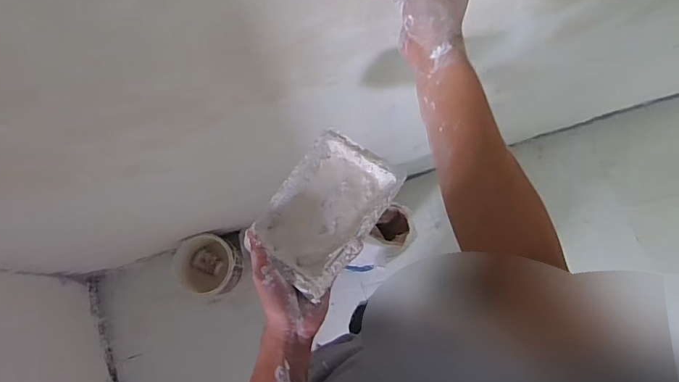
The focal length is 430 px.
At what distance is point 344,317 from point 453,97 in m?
1.11

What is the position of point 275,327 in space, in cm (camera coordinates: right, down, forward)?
(-7.2, 15.3, 47.8)

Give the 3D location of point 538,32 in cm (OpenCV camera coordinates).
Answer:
(34.0, -27.1, 74.2)

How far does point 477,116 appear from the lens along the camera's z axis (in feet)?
1.34

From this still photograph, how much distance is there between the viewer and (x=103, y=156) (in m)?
1.03

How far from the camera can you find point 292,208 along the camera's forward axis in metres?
0.55

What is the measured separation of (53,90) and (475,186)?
88.7 cm

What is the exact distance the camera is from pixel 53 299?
1156 millimetres

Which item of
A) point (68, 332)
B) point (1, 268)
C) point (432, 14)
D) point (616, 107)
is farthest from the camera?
point (616, 107)

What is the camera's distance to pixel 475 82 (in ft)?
1.32

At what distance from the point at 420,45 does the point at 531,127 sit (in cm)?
131.9

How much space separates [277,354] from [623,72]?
1.47 metres

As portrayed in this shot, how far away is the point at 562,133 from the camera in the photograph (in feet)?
4.99

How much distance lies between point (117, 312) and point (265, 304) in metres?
1.15

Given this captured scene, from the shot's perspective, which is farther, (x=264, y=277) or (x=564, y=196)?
(x=564, y=196)

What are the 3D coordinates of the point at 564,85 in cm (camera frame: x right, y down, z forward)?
(74.6, -34.8, 144.3)

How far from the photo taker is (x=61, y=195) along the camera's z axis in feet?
3.21

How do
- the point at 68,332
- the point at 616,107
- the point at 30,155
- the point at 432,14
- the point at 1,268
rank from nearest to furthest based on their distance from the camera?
the point at 432,14
the point at 30,155
the point at 1,268
the point at 68,332
the point at 616,107

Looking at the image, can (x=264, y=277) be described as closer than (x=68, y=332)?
Yes

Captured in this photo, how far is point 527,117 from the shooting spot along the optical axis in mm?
1522

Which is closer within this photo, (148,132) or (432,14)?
(432,14)

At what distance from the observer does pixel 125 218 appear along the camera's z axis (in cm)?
114.0

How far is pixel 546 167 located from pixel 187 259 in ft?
4.26
